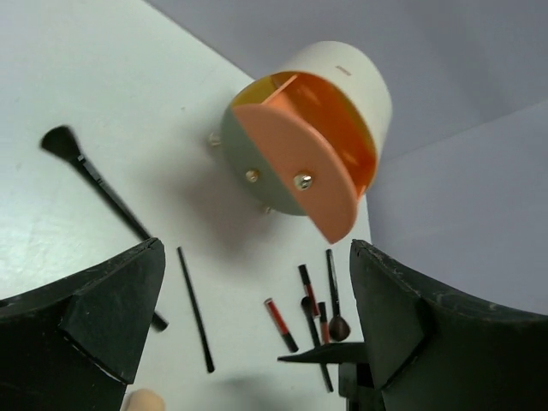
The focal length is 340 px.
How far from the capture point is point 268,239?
2.012 feet

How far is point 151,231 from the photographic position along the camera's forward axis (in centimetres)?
45.3

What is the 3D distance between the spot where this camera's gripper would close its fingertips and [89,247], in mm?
317

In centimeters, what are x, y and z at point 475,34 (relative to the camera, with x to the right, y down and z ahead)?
(38.3, -32.0, 61.1)

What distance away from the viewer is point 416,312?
81 millimetres

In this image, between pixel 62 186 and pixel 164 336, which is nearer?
pixel 62 186

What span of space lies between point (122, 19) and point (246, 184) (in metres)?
0.320

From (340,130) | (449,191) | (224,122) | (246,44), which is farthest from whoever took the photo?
(449,191)

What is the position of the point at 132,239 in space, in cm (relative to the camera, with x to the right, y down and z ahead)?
(-17.4, 3.9, 43.0)

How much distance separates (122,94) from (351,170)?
0.350 meters

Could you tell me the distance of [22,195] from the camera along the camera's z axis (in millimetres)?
357

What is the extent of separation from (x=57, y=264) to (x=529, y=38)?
2.778 ft

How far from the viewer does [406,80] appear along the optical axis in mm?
719

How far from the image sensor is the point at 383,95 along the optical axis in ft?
1.735

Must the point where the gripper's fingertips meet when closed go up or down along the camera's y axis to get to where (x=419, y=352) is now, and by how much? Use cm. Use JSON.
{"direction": "down", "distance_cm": 1.8}

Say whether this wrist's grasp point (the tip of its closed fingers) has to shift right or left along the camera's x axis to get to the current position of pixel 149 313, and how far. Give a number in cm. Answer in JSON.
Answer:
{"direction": "left", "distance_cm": 4.2}

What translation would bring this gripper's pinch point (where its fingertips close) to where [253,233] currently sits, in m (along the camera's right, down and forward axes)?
(-0.019, 0.026, 0.442)

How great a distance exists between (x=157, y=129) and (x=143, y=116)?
0.086 feet

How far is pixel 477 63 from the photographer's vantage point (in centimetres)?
67.2

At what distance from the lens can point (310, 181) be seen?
15.27 inches

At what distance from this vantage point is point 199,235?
1.667 ft

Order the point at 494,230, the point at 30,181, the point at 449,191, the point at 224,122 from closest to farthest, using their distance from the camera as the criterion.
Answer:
the point at 30,181
the point at 224,122
the point at 494,230
the point at 449,191

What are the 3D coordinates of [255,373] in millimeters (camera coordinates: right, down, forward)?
(-18, 252, 511)

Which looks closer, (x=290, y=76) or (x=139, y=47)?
(x=290, y=76)

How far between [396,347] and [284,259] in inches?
21.20

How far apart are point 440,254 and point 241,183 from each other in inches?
21.57

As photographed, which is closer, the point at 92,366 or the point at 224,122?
the point at 92,366
